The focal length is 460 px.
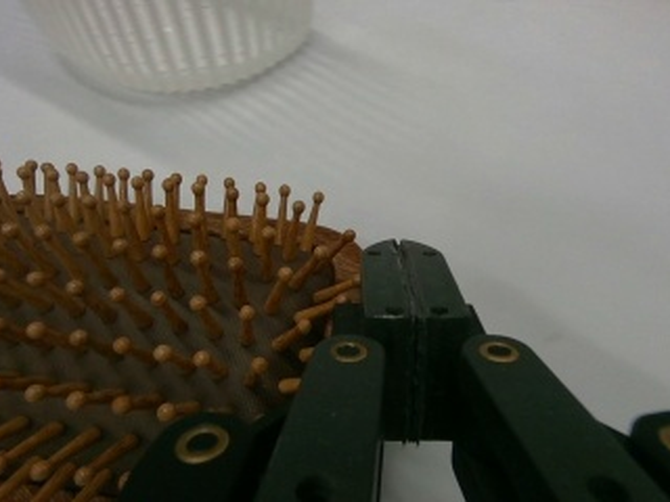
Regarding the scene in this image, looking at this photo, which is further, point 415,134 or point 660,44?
point 660,44

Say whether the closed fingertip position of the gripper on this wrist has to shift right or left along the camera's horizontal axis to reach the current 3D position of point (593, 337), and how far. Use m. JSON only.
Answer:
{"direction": "right", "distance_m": 0.057}

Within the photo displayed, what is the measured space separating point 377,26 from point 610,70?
10.5cm

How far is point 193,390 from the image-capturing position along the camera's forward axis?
0.090 meters

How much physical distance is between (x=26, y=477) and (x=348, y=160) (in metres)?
0.125

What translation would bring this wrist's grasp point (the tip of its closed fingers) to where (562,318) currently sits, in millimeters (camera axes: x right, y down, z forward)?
(50, 13, 14)

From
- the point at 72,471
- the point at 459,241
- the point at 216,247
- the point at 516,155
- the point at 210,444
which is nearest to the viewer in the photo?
the point at 210,444

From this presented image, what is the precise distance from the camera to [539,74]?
0.189 meters

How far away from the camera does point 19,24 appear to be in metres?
0.222

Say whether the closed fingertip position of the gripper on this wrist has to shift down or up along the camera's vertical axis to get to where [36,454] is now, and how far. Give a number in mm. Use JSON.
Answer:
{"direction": "down", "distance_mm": 31}

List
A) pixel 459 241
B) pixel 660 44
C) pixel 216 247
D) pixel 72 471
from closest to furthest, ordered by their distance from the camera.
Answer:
1. pixel 72 471
2. pixel 216 247
3. pixel 459 241
4. pixel 660 44

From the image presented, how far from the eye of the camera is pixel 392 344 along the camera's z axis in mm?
71

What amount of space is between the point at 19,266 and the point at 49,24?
0.128 meters

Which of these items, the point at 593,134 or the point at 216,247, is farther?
the point at 593,134

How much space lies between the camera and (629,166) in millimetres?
158

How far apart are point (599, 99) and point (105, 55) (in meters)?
0.193

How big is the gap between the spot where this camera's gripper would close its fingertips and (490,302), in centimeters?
3.7

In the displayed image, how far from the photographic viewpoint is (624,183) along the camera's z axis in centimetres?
15.3

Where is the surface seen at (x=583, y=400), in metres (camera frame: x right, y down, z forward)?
(0.064, 0.039, 0.113)

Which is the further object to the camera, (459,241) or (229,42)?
(229,42)

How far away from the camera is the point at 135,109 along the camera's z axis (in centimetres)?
18.4

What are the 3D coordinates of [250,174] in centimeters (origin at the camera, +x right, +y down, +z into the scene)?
(-3.0, -2.7, 16.2)

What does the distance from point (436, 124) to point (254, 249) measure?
0.100m

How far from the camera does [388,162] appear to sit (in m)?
0.163

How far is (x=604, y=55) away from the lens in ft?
0.641

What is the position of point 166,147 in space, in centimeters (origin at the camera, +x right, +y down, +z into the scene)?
(-6.2, -3.8, 17.1)

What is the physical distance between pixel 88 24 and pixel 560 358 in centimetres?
18.7
